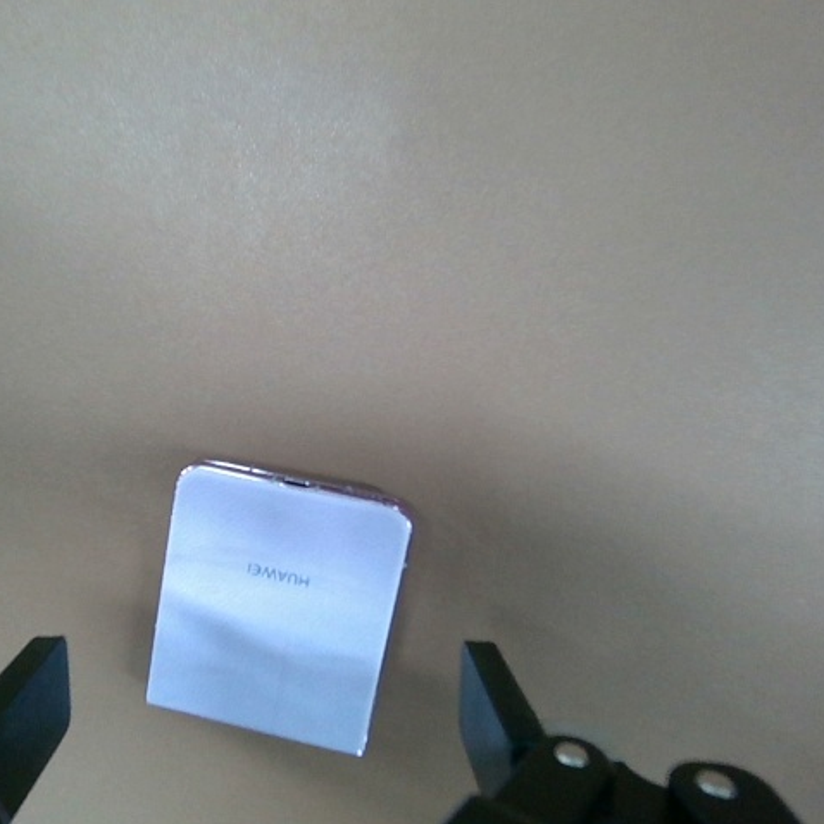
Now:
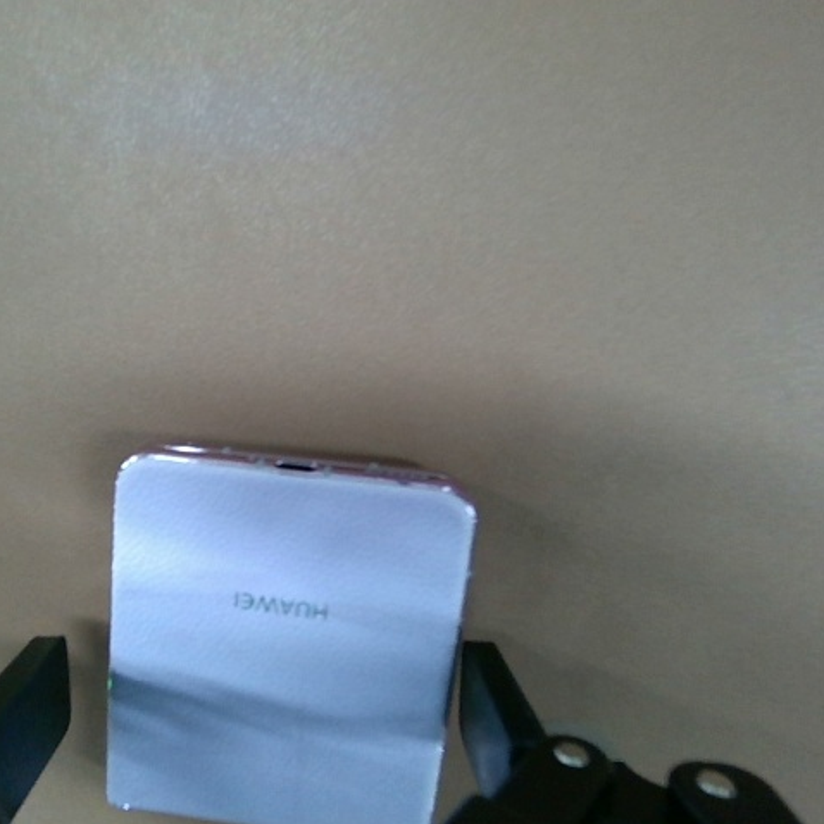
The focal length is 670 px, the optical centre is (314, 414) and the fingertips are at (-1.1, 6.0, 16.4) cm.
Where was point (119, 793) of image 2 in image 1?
[156, 696]
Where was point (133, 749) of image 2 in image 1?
[168, 666]
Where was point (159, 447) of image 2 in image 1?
[205, 461]
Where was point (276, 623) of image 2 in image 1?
[274, 586]
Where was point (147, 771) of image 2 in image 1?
[176, 682]
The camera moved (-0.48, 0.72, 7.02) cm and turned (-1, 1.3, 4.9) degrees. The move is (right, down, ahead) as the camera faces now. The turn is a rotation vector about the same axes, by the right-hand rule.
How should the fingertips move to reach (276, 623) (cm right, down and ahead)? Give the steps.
Same point in image 1: (274, 586)
Lens distortion: small
Corrected for the turn = (274, 586) rotated by (1, -1.3, -4.9) degrees = (273, 577)
Shift in y = 577 - 623 = -46 px
Pixels from centre = 577 - 414 = 163 px
Depth = (focal length × move down - pixels from centre × move ahead) / shift = (670 × 0.72 - 163 × 7.02) / (-46) = (482.4 - 1144.26) / (-46) = -661.86 / (-46) = 14.4 cm
Right of the camera = (x - centre x) × depth / focal length = (276 - 314) × 14.4 / 670 = -0.8 cm
Down from the camera = (y - centre y) × depth / focal length = (623 - 414) × 14.4 / 670 = 4.5 cm
From the fingertips = (right, down, depth) - fingertips = (-0.8, 4.5, 14.4) - (-1.1, 6.0, 16.4) = (0.3, -1.5, -2.0) cm
Would closing now pinch that exact spot? maybe
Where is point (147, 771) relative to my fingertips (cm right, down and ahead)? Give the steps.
Same point in image 1: (176, 682)
Lens distortion: small
Corrected for the turn = (176, 682) rotated by (1, -1.3, -4.9) degrees = (184, 681)
Shift in y = 681 - 771 = -90 px
Pixels from centre = 681 - 414 = 267 px
Depth = (focal length × move down - pixels from centre × move ahead) / shift = (670 × 0.72 - 267 × 7.02) / (-90) = (482.4 - 1874.34) / (-90) = -1391.94 / (-90) = 15.5 cm
Right of the camera = (x - centre x) × depth / focal length = (147 - 314) × 15.5 / 670 = -3.9 cm
Down from the camera = (y - centre y) × depth / focal length = (771 - 414) × 15.5 / 670 = 8.3 cm
From the fingertips = (right, down, depth) - fingertips = (-3.9, 8.3, 15.5) - (-1.1, 6.0, 16.4) = (-2.8, 2.3, -0.9) cm
Would closing now pinch that exact spot? no
